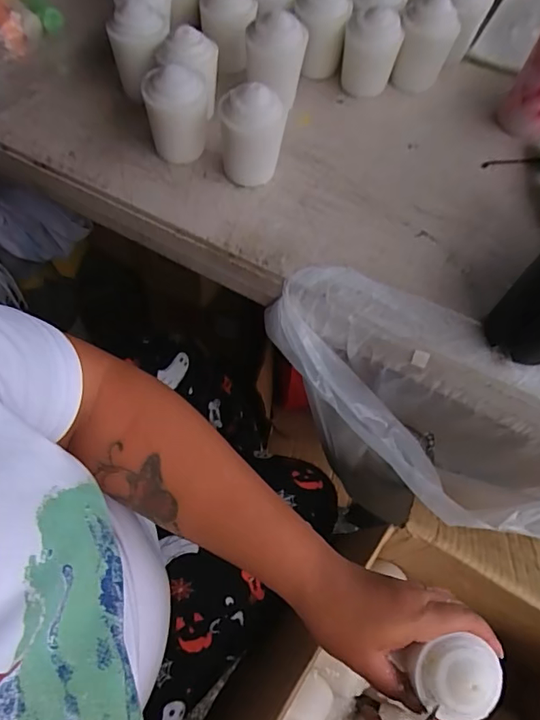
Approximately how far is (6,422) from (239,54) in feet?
1.722

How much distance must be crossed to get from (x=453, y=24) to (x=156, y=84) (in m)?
0.303

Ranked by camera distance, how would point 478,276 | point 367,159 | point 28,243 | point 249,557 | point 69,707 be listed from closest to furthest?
point 69,707 → point 249,557 → point 478,276 → point 367,159 → point 28,243

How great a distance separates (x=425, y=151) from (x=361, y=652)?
473mm

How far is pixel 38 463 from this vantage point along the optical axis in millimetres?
221

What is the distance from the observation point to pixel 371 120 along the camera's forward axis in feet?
1.894

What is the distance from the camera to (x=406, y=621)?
0.295 meters

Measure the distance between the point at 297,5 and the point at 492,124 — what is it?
9.03 inches

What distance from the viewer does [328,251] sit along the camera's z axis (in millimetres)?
461

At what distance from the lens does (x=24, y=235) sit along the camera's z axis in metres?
0.866

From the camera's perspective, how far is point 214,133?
0.550m

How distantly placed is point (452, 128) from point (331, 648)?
52.0cm

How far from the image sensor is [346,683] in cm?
48.0

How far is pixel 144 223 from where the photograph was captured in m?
0.492

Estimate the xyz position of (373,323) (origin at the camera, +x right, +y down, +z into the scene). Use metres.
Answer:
(0.083, -0.022, 0.430)

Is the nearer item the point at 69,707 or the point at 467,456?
the point at 69,707

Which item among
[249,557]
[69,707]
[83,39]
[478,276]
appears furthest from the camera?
[83,39]

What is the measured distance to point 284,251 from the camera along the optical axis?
0.458m

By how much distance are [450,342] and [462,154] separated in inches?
9.20

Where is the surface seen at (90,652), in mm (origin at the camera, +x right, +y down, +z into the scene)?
(-87, 142, 213)

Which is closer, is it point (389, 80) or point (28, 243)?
point (389, 80)

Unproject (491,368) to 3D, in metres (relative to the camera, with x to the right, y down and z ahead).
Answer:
(0.172, 0.015, 0.409)

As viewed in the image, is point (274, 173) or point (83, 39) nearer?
point (274, 173)
